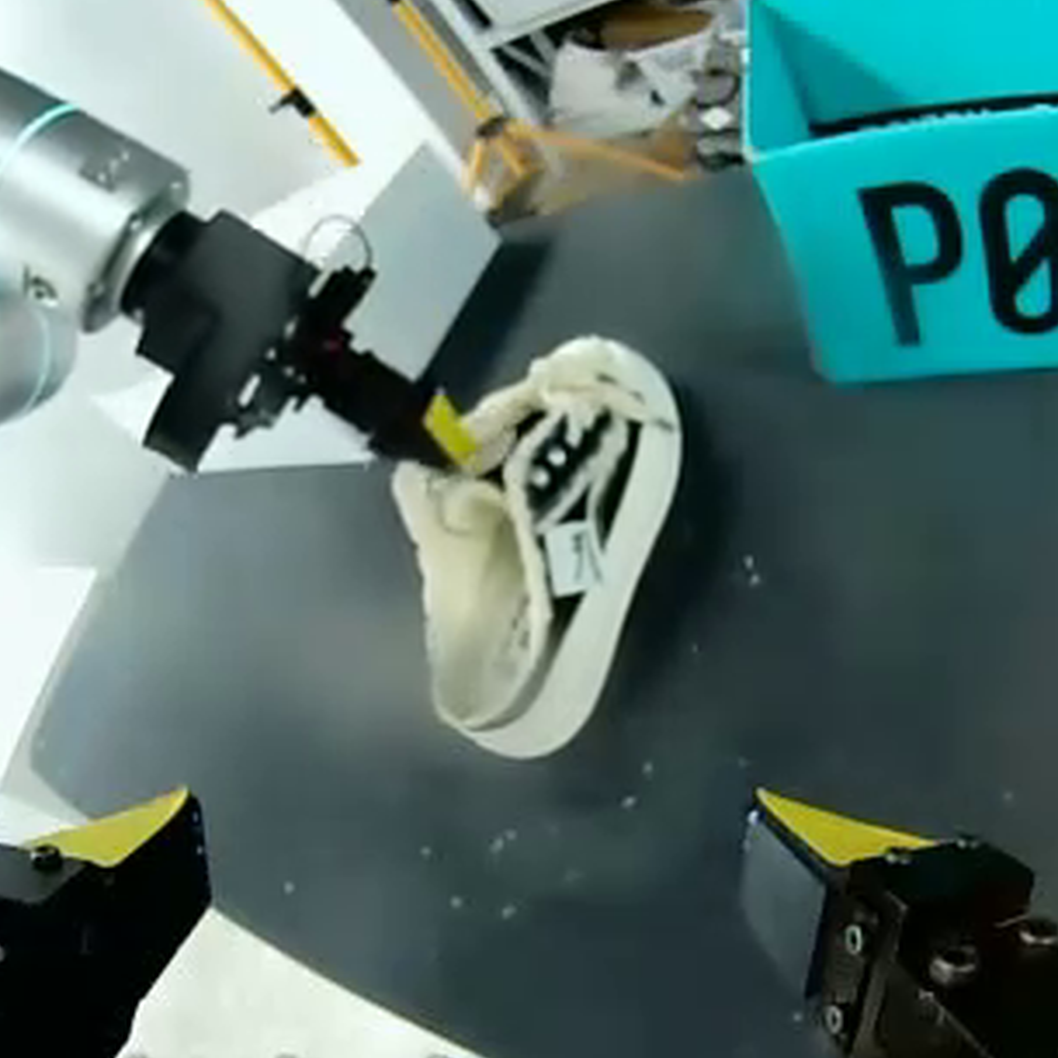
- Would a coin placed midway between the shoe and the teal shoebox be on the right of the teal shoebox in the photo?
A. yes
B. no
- B
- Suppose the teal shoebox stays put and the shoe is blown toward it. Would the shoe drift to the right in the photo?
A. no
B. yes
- B
